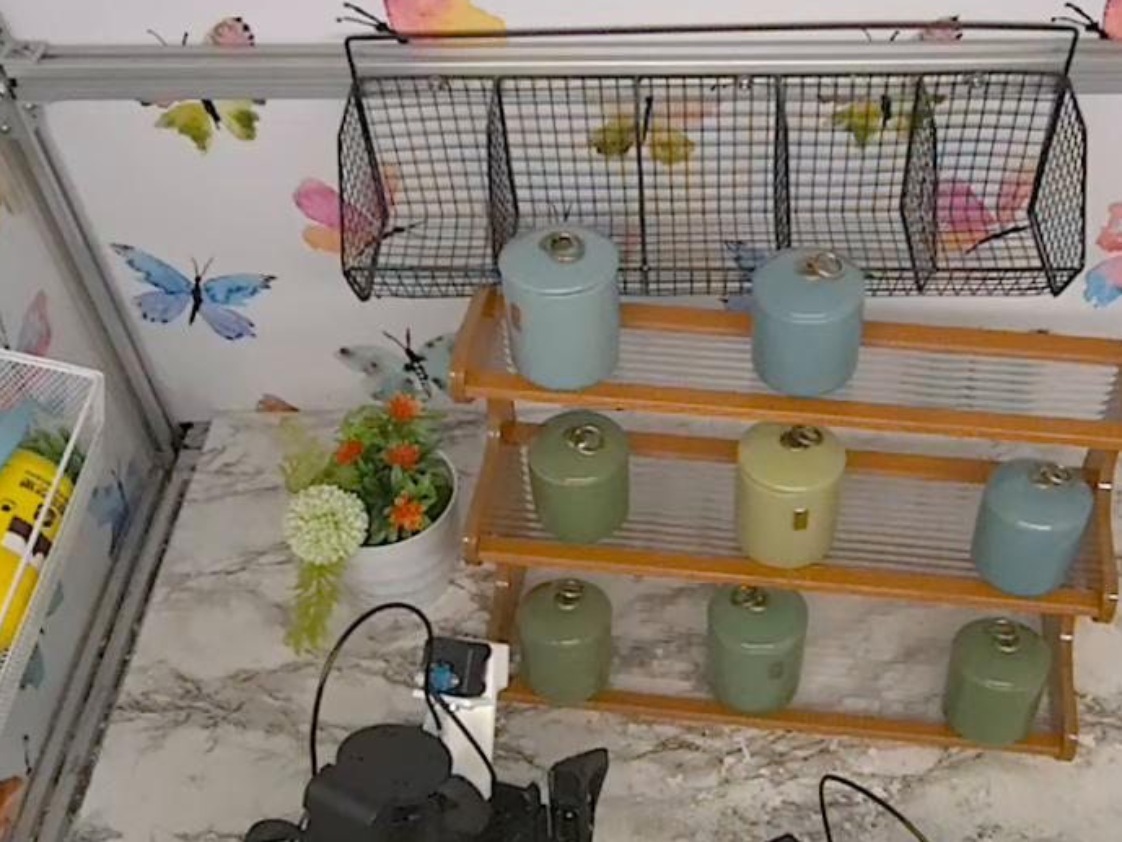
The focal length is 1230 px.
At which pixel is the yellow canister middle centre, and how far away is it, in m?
(788, 471), 0.881 m
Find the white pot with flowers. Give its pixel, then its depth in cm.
(378, 530), 101.1 cm
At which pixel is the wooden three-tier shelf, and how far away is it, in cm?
(911, 552), 96.9 cm
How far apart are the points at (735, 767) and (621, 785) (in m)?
0.094
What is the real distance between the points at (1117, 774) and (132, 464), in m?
0.978
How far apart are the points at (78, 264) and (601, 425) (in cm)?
52.8
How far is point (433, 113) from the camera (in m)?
0.964
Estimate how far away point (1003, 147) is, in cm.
98.8
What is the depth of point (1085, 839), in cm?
95.8
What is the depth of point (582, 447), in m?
0.894
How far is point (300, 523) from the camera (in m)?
0.954
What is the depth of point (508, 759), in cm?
100.4
